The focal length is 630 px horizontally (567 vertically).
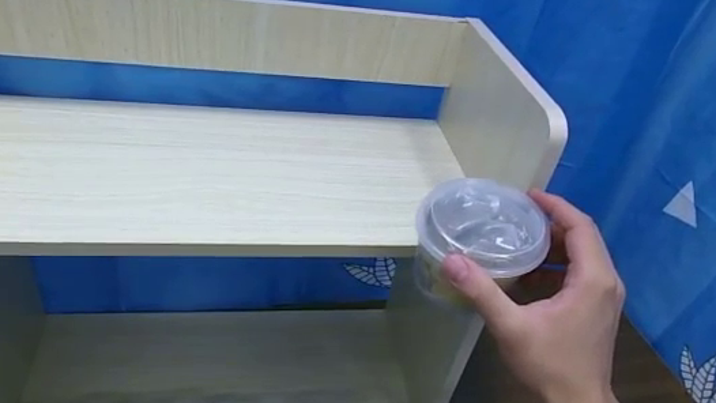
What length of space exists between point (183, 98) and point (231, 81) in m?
0.04

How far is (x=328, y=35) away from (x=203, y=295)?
0.36 metres

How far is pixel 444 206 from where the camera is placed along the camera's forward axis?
0.37 m

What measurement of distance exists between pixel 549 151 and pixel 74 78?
37.6cm

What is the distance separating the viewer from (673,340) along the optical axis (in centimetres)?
76.3

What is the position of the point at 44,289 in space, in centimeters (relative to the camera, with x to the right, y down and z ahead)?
(-33.0, 10.4, 65.7)

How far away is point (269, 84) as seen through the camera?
58.6 cm

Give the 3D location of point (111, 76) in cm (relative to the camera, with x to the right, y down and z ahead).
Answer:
(-19.9, -11.0, 52.6)

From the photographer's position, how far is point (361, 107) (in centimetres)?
62.4

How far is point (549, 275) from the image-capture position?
1.341 feet

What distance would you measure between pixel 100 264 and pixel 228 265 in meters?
0.13

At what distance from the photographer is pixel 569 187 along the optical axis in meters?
0.74

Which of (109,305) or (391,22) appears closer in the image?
(391,22)

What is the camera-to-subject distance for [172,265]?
0.69 metres

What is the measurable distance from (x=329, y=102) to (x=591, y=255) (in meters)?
0.35

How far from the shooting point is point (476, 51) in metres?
0.51

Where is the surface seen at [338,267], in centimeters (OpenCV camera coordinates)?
(-2.3, 8.9, 74.8)

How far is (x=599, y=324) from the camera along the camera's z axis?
13.21 inches

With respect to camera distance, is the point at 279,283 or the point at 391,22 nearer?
the point at 391,22

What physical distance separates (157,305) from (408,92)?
38.1 centimetres
